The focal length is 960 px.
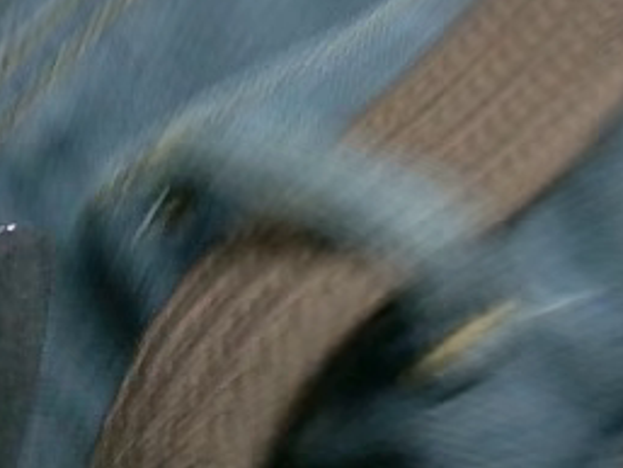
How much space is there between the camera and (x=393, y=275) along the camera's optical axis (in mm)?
94

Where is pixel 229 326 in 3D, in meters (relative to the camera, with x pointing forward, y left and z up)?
(0.091, 0.008, -0.009)

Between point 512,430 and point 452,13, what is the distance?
5.5 cm

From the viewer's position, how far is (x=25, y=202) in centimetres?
10.7

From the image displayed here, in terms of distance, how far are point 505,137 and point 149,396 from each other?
55 mm

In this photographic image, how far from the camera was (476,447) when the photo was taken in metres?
0.098

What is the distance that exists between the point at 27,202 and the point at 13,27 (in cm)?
2.2

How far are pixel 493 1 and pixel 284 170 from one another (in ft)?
0.161

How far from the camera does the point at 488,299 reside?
0.337ft

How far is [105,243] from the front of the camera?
0.102 meters

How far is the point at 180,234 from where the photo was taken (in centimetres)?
9.8

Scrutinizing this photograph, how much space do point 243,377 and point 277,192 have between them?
19 mm

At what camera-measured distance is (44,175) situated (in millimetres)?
108

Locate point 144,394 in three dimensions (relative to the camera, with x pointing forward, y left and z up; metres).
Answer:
(0.089, 0.016, -0.015)

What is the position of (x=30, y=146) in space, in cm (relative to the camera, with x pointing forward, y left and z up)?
(10.9, 3.2, 1.0)

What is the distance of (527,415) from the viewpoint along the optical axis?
0.101m

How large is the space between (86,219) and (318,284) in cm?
3.0

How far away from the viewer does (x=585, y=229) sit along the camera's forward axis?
0.381 ft
